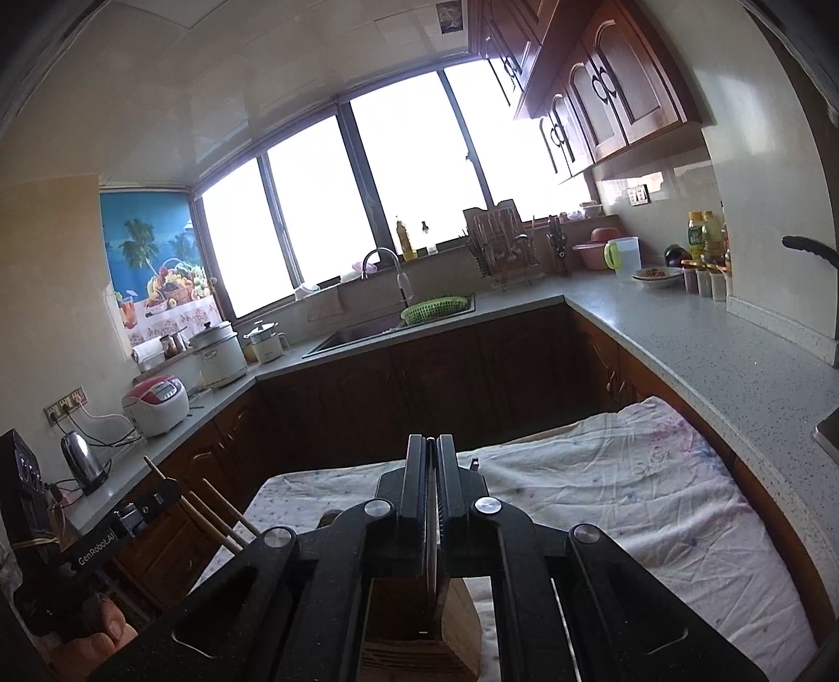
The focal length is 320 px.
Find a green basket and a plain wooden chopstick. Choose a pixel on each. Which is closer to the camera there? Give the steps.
Green basket: at (435, 309), depth: about 129.6 cm
Plain wooden chopstick: at (184, 503), depth: about 16.3 cm
Comparison: 16.3 < 129.6
Closer to the camera: plain wooden chopstick
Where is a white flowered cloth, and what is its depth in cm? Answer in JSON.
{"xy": [636, 472], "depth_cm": 33.8}
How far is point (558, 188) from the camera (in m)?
1.558
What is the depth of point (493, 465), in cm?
45.4
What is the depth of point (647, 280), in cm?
82.5
